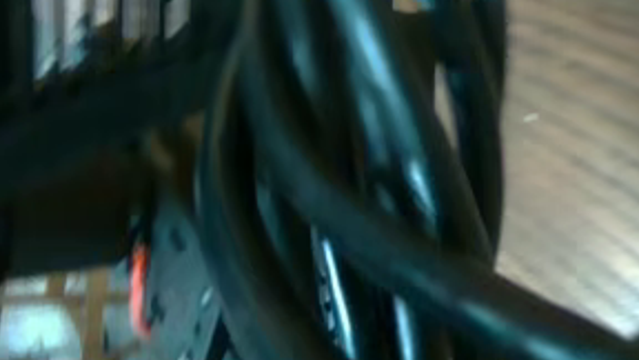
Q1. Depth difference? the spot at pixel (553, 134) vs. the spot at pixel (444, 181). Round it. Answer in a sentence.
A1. Depth-wise, the spot at pixel (553, 134) exceeds the spot at pixel (444, 181) by 0.11 m.

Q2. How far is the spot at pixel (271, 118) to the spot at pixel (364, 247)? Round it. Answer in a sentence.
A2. The distance from the spot at pixel (271, 118) to the spot at pixel (364, 247) is 0.02 m.

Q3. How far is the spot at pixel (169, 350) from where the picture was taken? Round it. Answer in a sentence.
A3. From the lens, the spot at pixel (169, 350) is about 0.34 m away.

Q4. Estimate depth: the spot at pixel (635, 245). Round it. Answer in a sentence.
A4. The distance from the camera to the spot at pixel (635, 245) is 0.17 m.

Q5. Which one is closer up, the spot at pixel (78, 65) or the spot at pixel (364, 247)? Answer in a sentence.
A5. Of the spot at pixel (78, 65) and the spot at pixel (364, 247), the camera is closer to the spot at pixel (364, 247).

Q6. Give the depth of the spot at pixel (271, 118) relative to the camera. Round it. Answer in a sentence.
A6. From the look of it, the spot at pixel (271, 118) is 0.09 m from the camera.

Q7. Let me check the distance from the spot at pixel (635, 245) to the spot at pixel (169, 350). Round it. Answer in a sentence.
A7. In the real scene, the spot at pixel (635, 245) and the spot at pixel (169, 350) are separated by 0.22 m, point to point.

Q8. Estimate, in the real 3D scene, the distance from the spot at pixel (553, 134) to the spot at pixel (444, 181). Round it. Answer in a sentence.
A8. Measured in 3D, the distance from the spot at pixel (553, 134) to the spot at pixel (444, 181) is 0.12 m.

